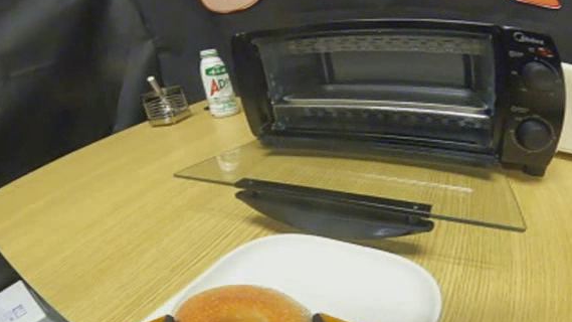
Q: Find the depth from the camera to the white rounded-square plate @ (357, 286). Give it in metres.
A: 0.192
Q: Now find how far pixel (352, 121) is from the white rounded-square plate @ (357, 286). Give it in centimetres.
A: 24.1
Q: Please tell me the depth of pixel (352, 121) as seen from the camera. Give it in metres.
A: 0.383
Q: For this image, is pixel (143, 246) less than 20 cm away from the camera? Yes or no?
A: No.
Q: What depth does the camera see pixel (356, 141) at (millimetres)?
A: 375
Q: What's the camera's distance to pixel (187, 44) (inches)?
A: 51.2
